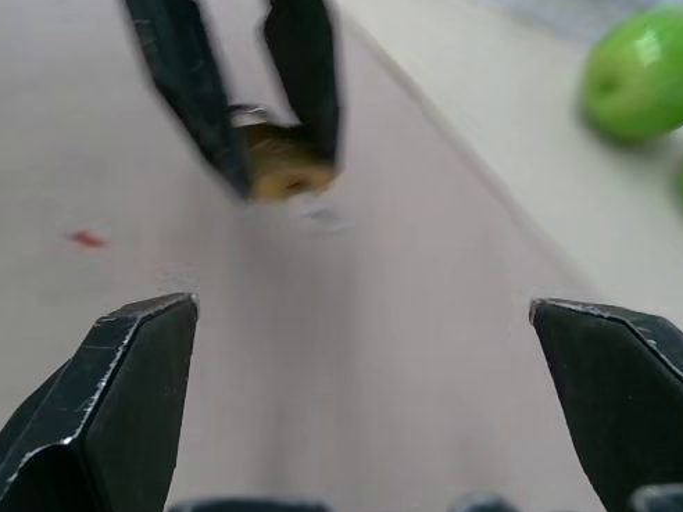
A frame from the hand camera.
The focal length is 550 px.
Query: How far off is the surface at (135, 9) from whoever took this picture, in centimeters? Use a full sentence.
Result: Seen from the camera, the surface at (135, 9) lies at a depth of 12.5 cm.
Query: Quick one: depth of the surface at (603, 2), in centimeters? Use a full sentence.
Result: The surface at (603, 2) sits 42.3 cm from the camera.
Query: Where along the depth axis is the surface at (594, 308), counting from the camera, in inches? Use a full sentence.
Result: From where the picture was taken, the surface at (594, 308) is about 3.4 in away.
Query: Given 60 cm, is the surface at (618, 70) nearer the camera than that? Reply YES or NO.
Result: YES.
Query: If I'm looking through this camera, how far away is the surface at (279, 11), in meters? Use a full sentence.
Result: The range from the camera to the surface at (279, 11) is 0.162 m.
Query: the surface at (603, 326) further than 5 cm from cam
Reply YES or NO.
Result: YES.
